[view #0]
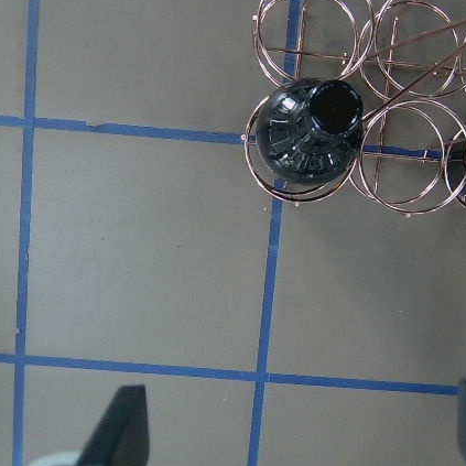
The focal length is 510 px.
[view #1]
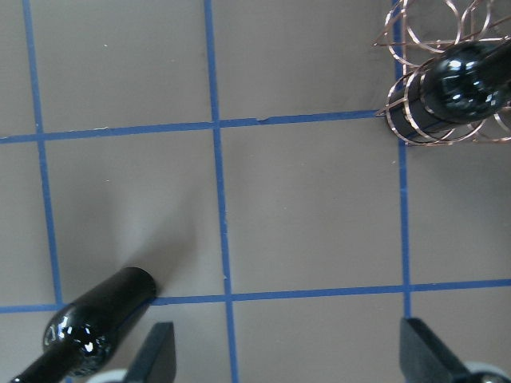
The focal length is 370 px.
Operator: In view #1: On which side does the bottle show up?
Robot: left
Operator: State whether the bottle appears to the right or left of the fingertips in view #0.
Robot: right
